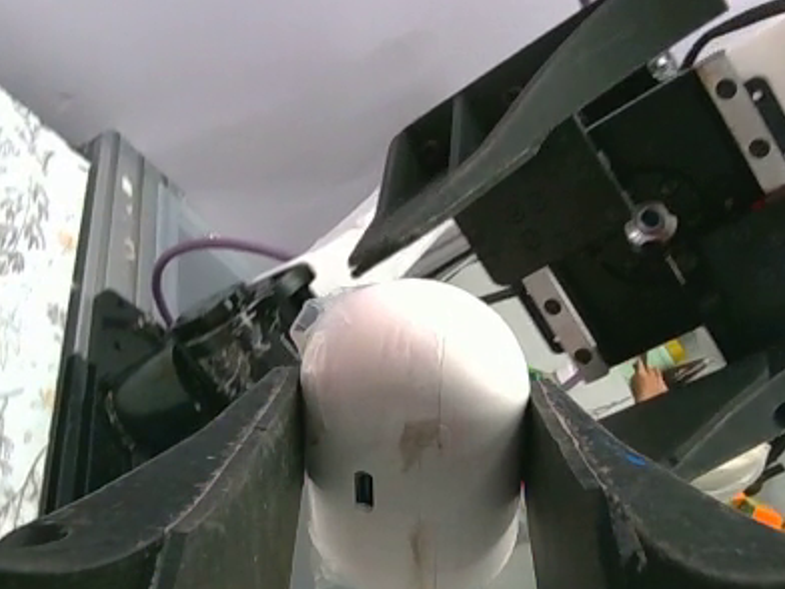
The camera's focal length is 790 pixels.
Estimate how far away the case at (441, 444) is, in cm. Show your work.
Actual size ≈ 3.6 cm
Opposite edges: (307, 444), (521, 444)
Size in the image = 521 - 307 = 214 px
Distance = focal length × actual size / size in the image = 790 × 3.6 / 214 = 13.3 cm
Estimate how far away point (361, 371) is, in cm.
12.4
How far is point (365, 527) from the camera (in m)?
0.131
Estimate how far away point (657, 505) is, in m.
0.084
